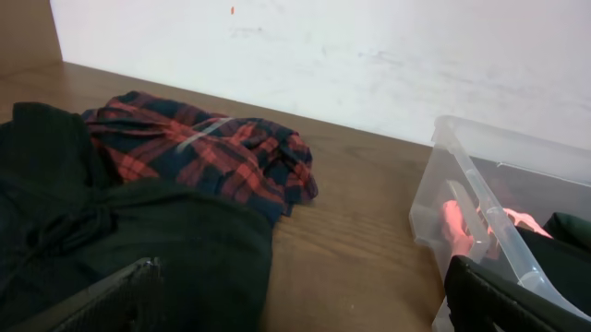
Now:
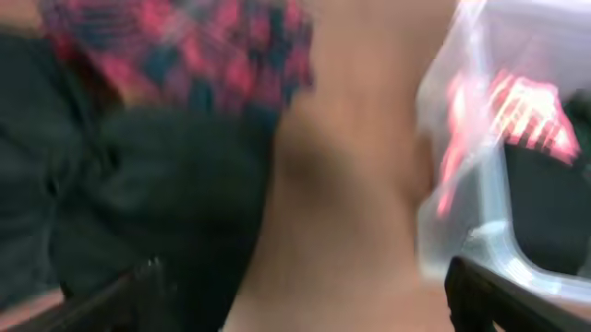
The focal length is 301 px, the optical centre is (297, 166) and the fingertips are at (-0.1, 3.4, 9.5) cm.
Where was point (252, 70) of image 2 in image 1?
[260, 173]
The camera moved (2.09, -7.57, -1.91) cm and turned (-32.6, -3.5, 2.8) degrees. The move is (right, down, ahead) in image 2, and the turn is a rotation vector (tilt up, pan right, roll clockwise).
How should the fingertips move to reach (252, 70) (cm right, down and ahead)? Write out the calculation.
Match in image 1: (260, 173)
Lens distortion: small
With the camera's turn undone = (260, 173) rotated by (32.6, 3.5, -2.8) degrees = (270, -14)
Parallax in y = -14 − 70 = -84 px
Pixels from centre = -14 − 166 = -180 px
Depth = (focal length × move down − pixels from centre × move ahead) / parallax = (301 × (-7.57) − (-180) × (-1.91)) / (-84) = (-2278.57 − 343.8) / (-84) = -2622.37 / (-84) = 31.2 cm
Right of the camera = (x − centre x) × depth / focal length = (252 − 297) × 31.2 / 301 = -4.7 cm
Down from the camera = (y − centre y) × depth / focal length = (70 − 166) × 31.2 / 301 = -10.0 cm
Offset = (right, down, depth) − fingertips = (-4.7, -10.0, 31.2) − (-0.1, 3.4, 9.5) = (-4.6, -13.4, 21.7) cm
Between the fingers? no
